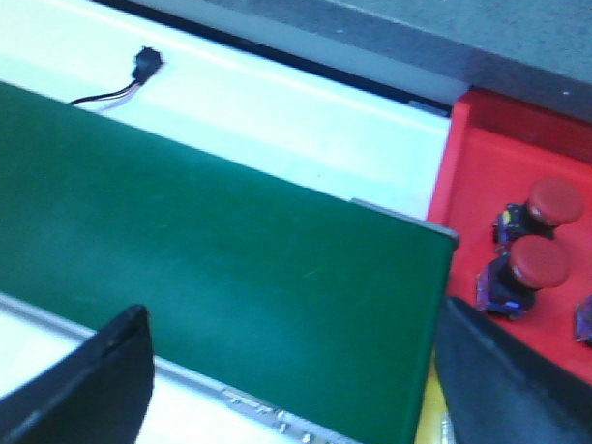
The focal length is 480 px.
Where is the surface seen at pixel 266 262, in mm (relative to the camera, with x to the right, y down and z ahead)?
(-20, 27, 315)

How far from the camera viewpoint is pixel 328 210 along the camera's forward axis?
0.336m

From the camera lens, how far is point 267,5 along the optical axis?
426 mm

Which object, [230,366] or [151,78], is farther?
[151,78]

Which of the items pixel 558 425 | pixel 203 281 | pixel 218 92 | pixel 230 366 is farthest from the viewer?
pixel 218 92

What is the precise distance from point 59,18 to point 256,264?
37.2 centimetres

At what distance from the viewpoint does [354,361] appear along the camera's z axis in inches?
11.43

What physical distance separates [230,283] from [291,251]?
46 mm

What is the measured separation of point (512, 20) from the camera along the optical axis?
0.407 m

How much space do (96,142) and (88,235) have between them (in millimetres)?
75

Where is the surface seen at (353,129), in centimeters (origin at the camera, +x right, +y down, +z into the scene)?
(5.5, -8.9, 45.6)

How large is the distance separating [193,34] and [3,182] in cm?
26.0

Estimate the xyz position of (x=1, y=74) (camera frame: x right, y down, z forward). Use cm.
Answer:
(-28.2, -14.2, 45.3)

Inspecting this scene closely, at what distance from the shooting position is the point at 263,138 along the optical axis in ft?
1.453

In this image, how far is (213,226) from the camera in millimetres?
323

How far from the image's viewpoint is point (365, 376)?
0.940 ft

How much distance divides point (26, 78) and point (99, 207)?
8.64 inches

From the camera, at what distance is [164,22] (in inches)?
19.79

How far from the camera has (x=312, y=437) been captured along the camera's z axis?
0.901 ft

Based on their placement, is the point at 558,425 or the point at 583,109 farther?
the point at 583,109

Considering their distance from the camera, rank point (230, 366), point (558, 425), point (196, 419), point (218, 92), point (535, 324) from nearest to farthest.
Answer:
1. point (558, 425)
2. point (230, 366)
3. point (196, 419)
4. point (535, 324)
5. point (218, 92)

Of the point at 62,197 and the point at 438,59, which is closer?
the point at 62,197

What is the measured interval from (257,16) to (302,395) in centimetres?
34.2
